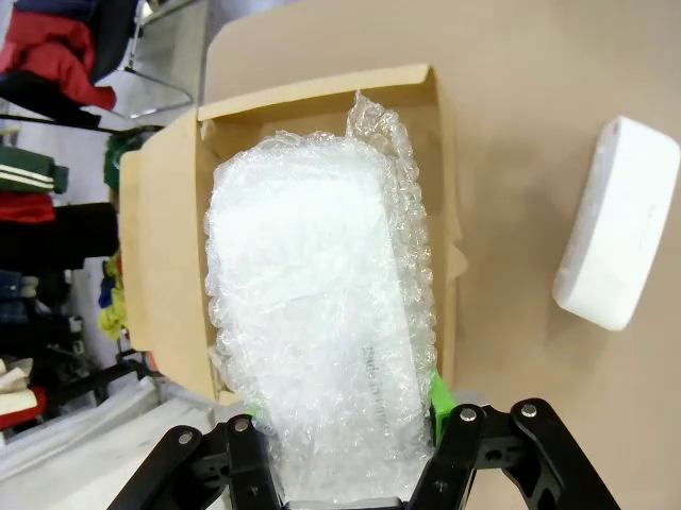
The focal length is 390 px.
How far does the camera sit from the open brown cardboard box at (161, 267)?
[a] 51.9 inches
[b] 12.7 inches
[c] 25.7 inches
b
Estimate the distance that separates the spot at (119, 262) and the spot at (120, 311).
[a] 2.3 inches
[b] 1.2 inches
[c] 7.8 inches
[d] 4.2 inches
c
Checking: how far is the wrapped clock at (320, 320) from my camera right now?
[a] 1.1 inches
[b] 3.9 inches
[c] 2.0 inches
b
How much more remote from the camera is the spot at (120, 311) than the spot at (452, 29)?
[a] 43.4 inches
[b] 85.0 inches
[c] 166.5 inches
a
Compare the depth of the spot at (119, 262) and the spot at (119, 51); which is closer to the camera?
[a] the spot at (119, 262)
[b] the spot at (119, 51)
b
